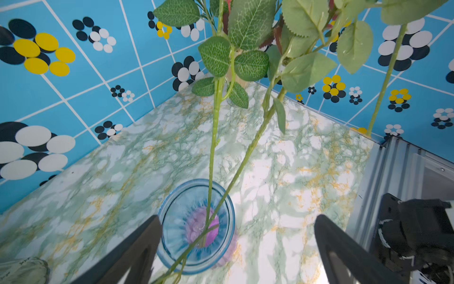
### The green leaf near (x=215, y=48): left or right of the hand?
left

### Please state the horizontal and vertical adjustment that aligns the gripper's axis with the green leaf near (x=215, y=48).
left by 16 mm and up by 87 mm

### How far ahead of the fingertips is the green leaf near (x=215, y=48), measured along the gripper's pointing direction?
approx. 85 mm

